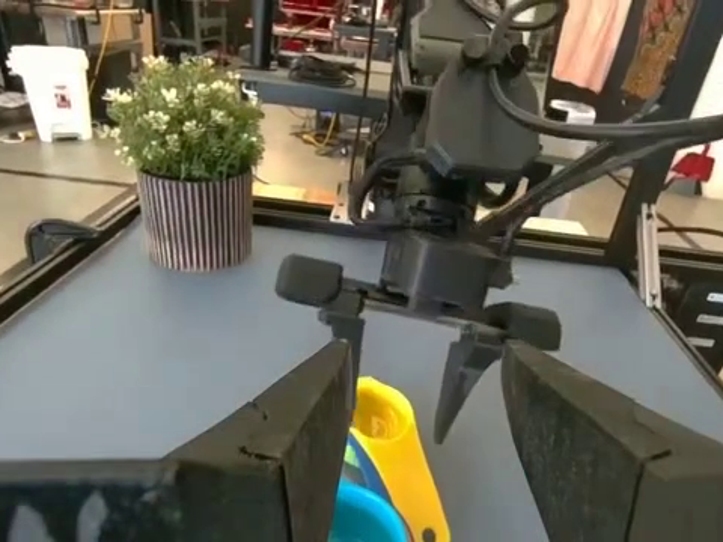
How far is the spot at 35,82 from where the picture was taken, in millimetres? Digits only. 3413
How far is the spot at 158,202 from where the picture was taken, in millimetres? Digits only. 559
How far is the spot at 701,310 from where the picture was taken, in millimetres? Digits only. 728
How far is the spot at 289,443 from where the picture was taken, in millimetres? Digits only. 62
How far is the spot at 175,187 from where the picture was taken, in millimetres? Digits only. 544
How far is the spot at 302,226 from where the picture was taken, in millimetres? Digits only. 730
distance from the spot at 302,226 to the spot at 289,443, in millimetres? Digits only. 678
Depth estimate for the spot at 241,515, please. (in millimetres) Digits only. 47
